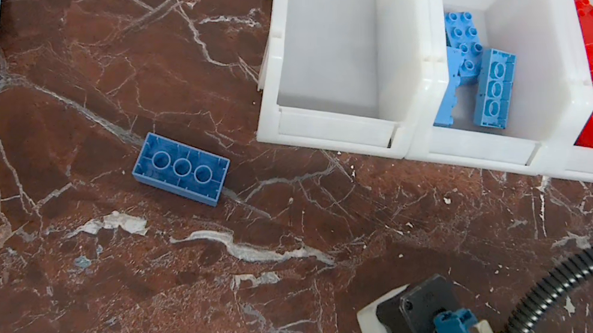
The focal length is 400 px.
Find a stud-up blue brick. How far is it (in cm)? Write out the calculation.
Location: (176, 167)
Edge pixels: (139, 155), (223, 183)
Size in pixels = √((223 - 139)² + (183 - 155)²) = 89 px
Actual size ≈ 6.5 cm
Depth = focal length × actual size / size in pixels = 400 × 6.5 / 89 = 29.2 cm
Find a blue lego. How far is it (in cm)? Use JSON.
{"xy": [496, 82], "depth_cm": 35.9}
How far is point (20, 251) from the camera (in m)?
0.282
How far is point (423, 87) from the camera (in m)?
0.292
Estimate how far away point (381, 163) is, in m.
0.349
